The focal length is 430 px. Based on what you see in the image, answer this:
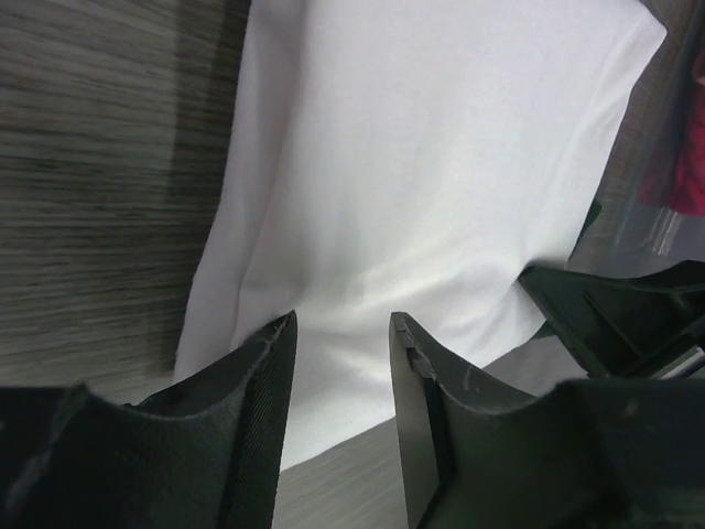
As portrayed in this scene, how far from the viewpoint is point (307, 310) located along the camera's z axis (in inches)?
6.05

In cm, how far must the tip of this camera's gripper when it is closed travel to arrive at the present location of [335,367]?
3.0

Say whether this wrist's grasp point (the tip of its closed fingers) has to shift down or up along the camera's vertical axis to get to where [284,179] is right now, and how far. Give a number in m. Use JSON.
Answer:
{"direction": "up", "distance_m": 0.044}

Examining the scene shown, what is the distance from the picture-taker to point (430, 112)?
0.505ft

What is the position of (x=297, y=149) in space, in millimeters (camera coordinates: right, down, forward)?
(-16, -34, 126)

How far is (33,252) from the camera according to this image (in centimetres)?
10.1

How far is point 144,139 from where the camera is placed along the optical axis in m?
0.110

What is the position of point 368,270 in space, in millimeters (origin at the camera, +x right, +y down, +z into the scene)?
(6, 1, 165)

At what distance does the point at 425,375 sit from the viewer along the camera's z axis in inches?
3.49

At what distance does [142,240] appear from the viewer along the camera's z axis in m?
0.118

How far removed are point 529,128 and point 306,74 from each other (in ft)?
0.403

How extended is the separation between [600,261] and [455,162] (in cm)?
33.7

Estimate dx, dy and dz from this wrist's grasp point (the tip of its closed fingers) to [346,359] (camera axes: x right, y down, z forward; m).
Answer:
(0.001, 0.019, 0.023)

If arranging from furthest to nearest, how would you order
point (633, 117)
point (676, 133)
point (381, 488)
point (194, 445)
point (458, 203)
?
point (676, 133) → point (633, 117) → point (381, 488) → point (458, 203) → point (194, 445)

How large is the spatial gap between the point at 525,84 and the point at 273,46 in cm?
11.9

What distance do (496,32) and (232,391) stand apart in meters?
0.156

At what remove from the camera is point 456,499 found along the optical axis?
68mm

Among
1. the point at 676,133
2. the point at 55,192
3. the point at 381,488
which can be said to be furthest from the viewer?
the point at 676,133

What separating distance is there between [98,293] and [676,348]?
286 millimetres

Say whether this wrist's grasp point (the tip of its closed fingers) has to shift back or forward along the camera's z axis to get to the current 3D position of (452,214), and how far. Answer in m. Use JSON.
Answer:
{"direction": "forward", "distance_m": 0.034}

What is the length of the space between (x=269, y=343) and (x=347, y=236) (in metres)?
0.055

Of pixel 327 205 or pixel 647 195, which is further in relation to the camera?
pixel 647 195

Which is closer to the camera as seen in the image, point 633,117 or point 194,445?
point 194,445

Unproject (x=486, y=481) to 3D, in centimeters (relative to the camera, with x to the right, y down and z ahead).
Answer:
(1.8, 2.9, 5.7)

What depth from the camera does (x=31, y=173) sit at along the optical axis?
0.096m

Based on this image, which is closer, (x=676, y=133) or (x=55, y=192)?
(x=55, y=192)

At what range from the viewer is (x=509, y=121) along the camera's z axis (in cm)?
18.5
